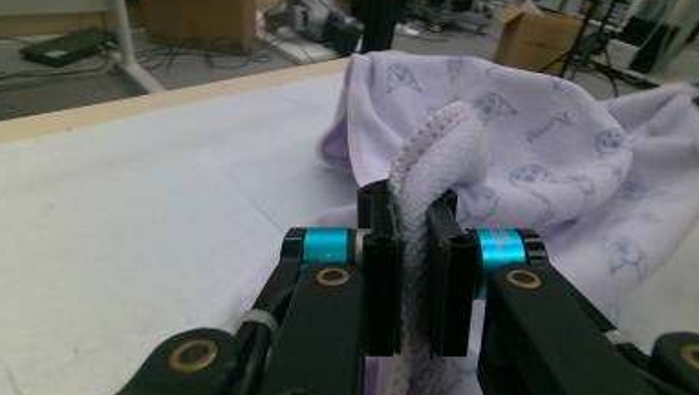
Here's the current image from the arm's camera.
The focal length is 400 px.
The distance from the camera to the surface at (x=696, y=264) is 293 millimeters.
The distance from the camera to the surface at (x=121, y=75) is 1823 millimeters.
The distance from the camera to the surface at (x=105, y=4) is 1653 millimeters.
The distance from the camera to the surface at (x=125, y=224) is 251 millimeters.
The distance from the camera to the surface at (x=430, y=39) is 2934 millimeters.
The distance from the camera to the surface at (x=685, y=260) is 294 millimeters.
